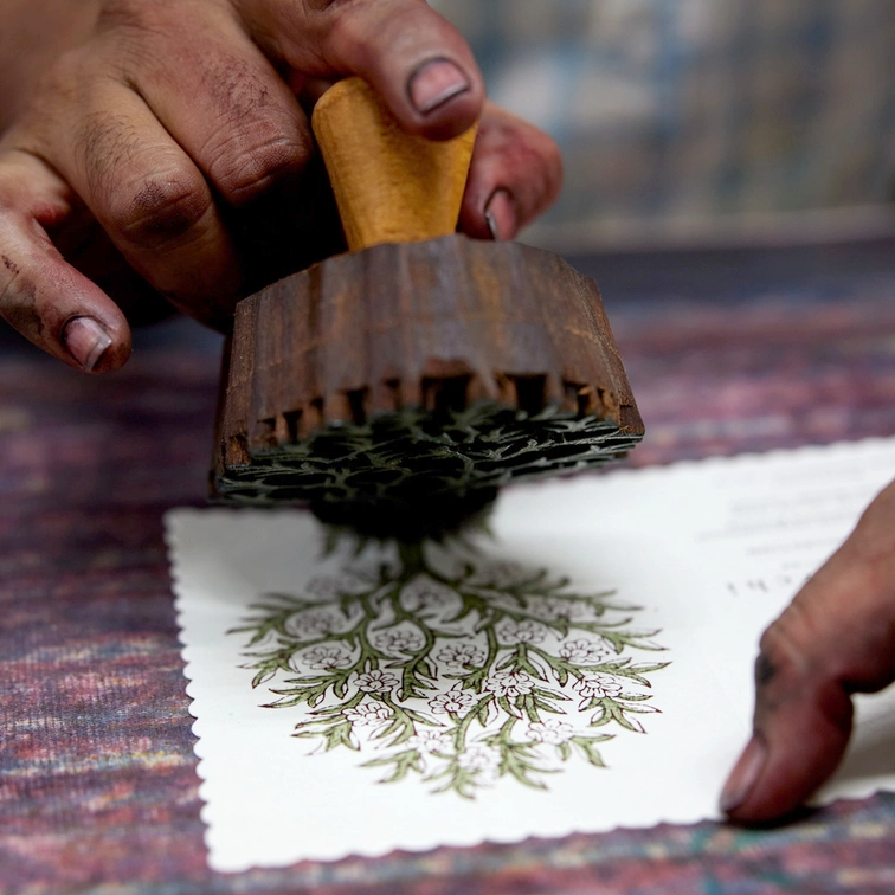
Query: From this photo, how wide is the wooden handle at (387, 169)? Reply in plain English.
Result: Something like 3.1 cm.
Query: Would the wooden printing block at (414, 355) go between two walls 3.4 cm apart?
Result: No.
Query: i need the depth for the wooden printing block at (414, 355)
Reply in plain English.
Result: Around 27.1 cm.
Query: Find the real distance, not the image one, between the wooden handle at (387, 169) and the wooden printing block at (414, 355). Reply in plain English.
Result: ~4.9 cm
